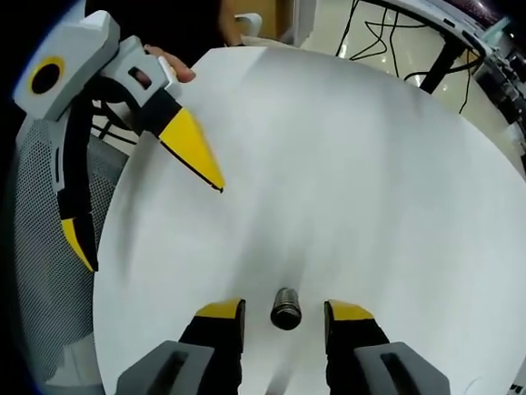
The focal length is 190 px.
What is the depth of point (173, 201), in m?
0.16
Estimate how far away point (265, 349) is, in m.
0.13
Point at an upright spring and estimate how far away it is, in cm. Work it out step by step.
Position in the image: (286, 308)
Endpoints: (272, 308), (300, 308)
Apparent size = 300 - 272 = 28 px
Physical size ≈ 1.4 cm
Depth = focal length × physical size / apparent size = 190 × 1.4 / 28 = 9.5 cm
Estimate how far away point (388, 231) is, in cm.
15.2
